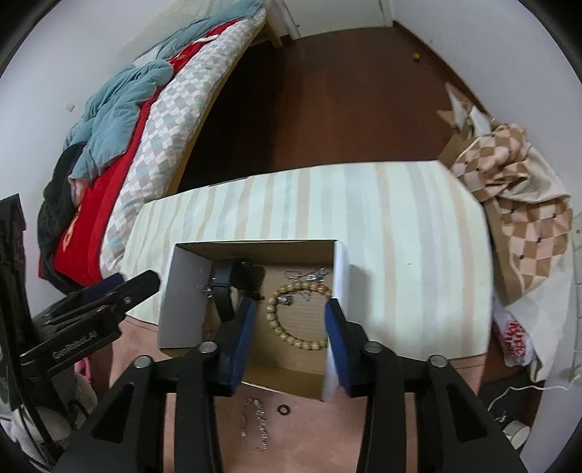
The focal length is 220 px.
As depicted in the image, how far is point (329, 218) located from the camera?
243 millimetres

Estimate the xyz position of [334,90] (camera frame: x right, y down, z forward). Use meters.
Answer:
(0.232, -0.805, 0.929)

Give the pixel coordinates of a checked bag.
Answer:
(516,203)

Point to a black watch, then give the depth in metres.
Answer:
(227, 291), 0.204 metres

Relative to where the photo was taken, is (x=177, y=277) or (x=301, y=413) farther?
(x=177, y=277)

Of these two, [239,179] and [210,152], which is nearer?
[239,179]

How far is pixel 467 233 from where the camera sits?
0.18 metres

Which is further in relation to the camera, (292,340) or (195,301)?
(195,301)

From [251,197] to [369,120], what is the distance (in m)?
0.80

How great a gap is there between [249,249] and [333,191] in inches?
4.67

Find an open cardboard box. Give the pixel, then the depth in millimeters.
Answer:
(185, 291), 231 millimeters

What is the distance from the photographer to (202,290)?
0.26 metres

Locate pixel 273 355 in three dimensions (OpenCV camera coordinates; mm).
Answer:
(-17, 114, 216)

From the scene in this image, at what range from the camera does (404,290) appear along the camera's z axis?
191mm

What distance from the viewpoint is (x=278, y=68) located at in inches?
46.59

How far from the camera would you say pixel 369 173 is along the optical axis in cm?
24.0

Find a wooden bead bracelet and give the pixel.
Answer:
(287, 320)

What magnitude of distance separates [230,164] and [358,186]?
87.0 cm

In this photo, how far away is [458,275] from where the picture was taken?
17.2 cm

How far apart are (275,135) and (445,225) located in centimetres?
92.7

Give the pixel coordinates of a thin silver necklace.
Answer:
(309, 276)

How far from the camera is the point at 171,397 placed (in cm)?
24.0

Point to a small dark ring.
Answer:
(283, 409)
